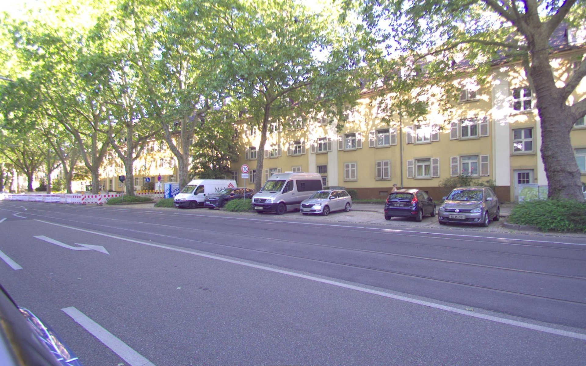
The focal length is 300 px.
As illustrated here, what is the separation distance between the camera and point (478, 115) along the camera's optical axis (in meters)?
23.5

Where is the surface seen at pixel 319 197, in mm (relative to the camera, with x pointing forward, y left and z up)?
(19632, -1980, -998)

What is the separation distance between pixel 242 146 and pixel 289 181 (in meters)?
22.3

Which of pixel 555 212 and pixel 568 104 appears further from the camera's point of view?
pixel 568 104

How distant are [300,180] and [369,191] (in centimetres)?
1118

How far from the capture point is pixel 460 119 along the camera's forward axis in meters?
24.3

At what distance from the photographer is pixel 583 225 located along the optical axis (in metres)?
10.1

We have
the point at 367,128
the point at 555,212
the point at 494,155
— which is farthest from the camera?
the point at 367,128

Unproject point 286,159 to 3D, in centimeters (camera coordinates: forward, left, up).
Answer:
(3532, 20, 256)

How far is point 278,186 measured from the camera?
20430 millimetres

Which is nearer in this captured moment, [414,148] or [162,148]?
[414,148]

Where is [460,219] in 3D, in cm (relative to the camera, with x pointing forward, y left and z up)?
(1207, -680, -146)

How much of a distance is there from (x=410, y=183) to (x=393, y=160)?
247 cm

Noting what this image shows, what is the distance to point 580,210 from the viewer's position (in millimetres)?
10305

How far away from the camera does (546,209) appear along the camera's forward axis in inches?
436

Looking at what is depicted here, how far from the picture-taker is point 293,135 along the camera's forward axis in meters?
34.7

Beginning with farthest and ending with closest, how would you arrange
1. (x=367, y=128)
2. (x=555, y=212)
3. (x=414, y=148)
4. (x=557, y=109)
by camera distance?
(x=367, y=128) > (x=414, y=148) > (x=557, y=109) > (x=555, y=212)

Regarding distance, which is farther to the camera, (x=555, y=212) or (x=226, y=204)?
(x=226, y=204)

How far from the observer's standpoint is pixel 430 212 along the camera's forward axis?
49.1 ft

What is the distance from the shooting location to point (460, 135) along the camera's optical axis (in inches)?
955

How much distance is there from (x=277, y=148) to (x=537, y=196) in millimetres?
25977

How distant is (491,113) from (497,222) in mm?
13185

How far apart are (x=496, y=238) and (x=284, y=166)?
27.9 m
